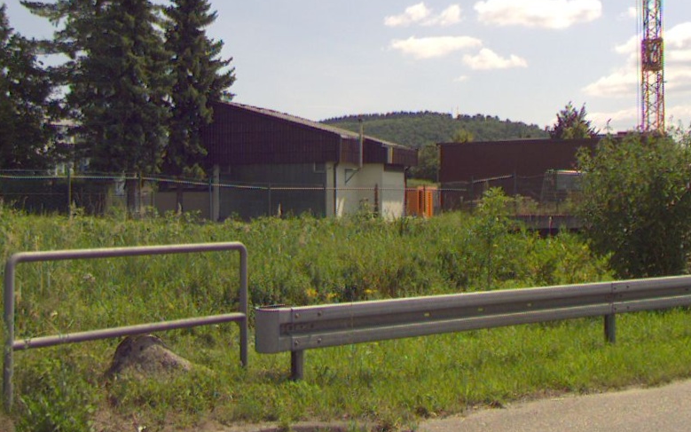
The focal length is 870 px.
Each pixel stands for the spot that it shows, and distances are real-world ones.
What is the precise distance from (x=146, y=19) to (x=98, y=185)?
366 inches

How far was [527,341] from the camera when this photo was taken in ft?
27.7

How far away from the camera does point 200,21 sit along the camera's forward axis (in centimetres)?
4471

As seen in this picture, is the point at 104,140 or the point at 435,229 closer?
the point at 435,229

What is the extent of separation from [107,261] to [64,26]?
3120cm

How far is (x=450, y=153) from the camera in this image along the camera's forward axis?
54.8 m

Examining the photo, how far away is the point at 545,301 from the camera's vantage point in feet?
27.9

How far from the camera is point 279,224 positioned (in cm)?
2519

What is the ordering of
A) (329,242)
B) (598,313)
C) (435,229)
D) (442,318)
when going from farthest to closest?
(435,229), (329,242), (598,313), (442,318)

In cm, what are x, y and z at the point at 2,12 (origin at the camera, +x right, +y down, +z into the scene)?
(-1866, -1062, 4513)

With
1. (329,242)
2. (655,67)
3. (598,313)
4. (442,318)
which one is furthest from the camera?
(655,67)

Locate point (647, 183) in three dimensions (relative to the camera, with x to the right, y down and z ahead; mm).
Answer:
(3995, -436, 12376)

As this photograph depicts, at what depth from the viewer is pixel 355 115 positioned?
141ft

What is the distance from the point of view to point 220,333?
59.5ft

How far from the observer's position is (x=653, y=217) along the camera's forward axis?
1225cm

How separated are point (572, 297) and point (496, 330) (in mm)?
776

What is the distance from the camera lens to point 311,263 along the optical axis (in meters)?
21.6

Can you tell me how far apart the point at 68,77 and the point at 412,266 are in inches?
1212

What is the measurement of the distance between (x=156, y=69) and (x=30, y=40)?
9.20m

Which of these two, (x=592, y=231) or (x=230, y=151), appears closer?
(x=592, y=231)

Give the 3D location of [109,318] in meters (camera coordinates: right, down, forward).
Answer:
(-4.36, 1.82, 15.81)

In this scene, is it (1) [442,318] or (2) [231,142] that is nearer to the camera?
(1) [442,318]

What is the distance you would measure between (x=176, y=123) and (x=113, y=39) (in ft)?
16.4
